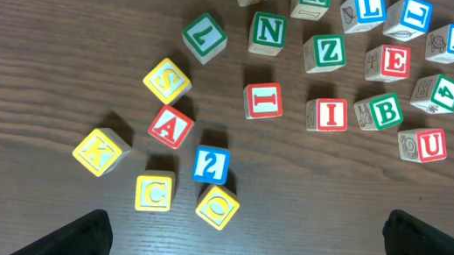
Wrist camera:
Which side of the photo, bottom or top, should a crop start from so that the block @ (101, 149) disappears before the yellow cube @ (166, 81)?
bottom
Is the block @ (101, 149) most distant from the left or right edge of the photo?
right
Would moving the gripper left in the camera's view bring it closer to the yellow cube @ (166, 81)?
yes
If the photo is cropped starting at the lower edge, would the yellow cube @ (166, 81) be removed before the block @ (101, 149)?
no
Where should a robot be, right or left of the block @ (101, 149), to pull it away from the side edge of the picture it's nearest?
right
